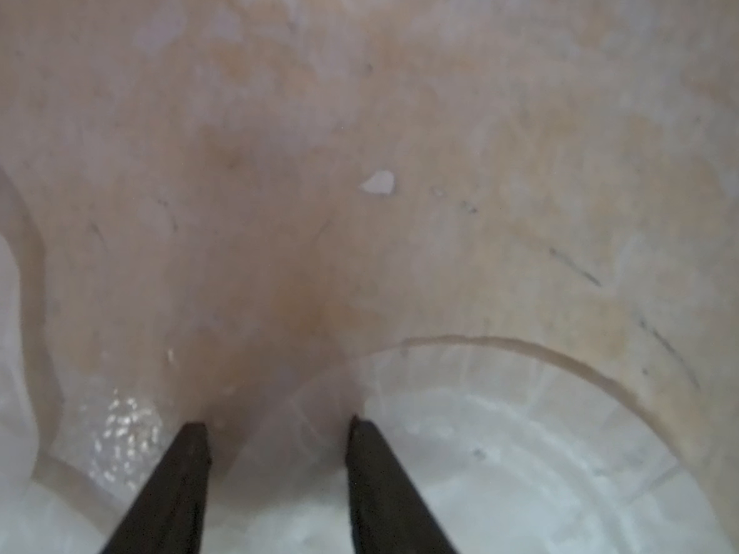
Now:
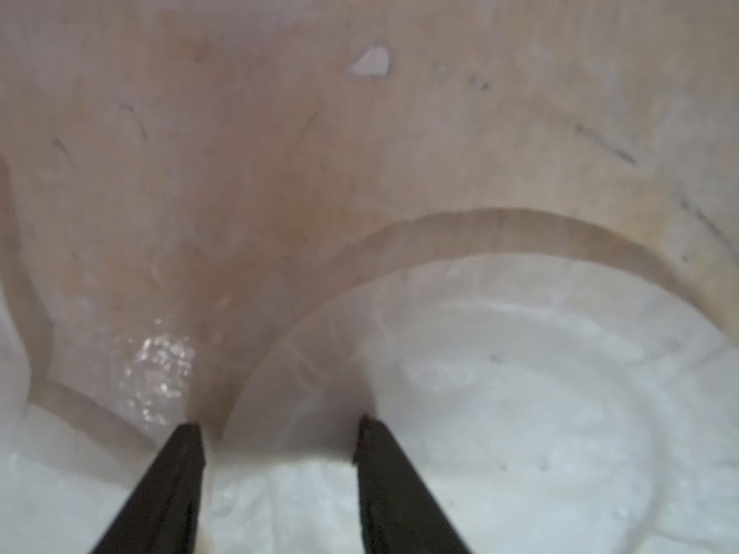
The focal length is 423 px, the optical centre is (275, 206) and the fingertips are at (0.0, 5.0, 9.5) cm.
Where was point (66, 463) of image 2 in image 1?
[58, 545]
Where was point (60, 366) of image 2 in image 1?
[63, 442]
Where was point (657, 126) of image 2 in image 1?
[616, 255]
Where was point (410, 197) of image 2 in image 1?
[408, 300]
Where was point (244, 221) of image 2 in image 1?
[257, 312]
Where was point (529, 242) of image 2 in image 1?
[510, 344]
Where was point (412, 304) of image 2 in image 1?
[408, 380]
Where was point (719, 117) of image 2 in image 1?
[667, 251]
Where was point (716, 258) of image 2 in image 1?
[672, 373]
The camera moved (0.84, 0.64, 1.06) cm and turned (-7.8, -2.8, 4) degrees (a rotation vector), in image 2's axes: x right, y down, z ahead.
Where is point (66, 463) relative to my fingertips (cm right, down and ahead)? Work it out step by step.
In image 1: (58, 545)
Lens distortion: small
Without the rotation = (58, 545) rotated by (7.8, 2.8, -4) degrees = (121, 465)
Disparity in x = 121 - 66 = 55 px
Pixels from centre = 121 - 275 = -154 px
Depth = (focal length · move right - pixels from centre · move ahead) / disparity = (423 · 0.84 - (-154) · 1.06) / 55 = (355.32 - (-163.24)) / 55 = 518.56 / 55 = 9.4 cm
Right of the camera ≈ -4.7 cm
Down from the camera ≈ 5.4 cm
From the fingertips = (right, down, depth) - fingertips = (-4.7, 5.4, 9.4) - (0.0, 5.0, 9.5) = (-4.7, 0.4, -0.1) cm
If I closed now, would that point be between the fingertips? maybe
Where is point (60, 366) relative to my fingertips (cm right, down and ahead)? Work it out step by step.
In image 1: (63, 442)
Lens distortion: small
Without the rotation = (63, 442) rotated by (7.8, 2.8, -4) degrees = (114, 379)
Disparity in x = 114 - 60 = 54 px
Pixels from centre = 114 - 275 = -161 px
Depth = (focal length · move right - pixels from centre · move ahead) / disparity = (423 · 0.84 - (-161) · 1.06) / 54 = (355.32 - (-170.66)) / 54 = 525.98 / 54 = 9.7 cm
Right of the camera ≈ -5.0 cm
Down from the camera ≈ 3.5 cm
From the fingertips = (right, down, depth) - fingertips = (-5.0, 3.5, 9.7) - (0.0, 5.0, 9.5) = (-5.0, -1.5, 0.2) cm
If I closed now, would that point be between the fingertips? maybe
